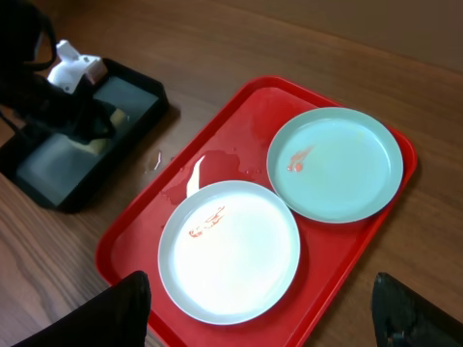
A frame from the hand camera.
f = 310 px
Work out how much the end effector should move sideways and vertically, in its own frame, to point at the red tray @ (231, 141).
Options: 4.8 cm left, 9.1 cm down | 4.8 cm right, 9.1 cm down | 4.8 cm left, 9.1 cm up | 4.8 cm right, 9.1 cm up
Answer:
4.8 cm left, 9.1 cm down
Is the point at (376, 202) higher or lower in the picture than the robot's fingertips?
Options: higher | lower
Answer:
higher
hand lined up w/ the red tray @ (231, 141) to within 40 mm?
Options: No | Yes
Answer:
No
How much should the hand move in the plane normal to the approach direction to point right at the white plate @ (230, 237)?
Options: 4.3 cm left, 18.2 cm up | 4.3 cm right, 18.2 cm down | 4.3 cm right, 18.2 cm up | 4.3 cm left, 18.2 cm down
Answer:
4.3 cm left, 18.2 cm down
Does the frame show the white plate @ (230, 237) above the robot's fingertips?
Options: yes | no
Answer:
yes
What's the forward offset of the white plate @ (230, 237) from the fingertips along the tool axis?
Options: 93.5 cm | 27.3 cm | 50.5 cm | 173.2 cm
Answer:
27.3 cm
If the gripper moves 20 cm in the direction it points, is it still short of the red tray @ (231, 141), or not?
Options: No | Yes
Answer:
Yes
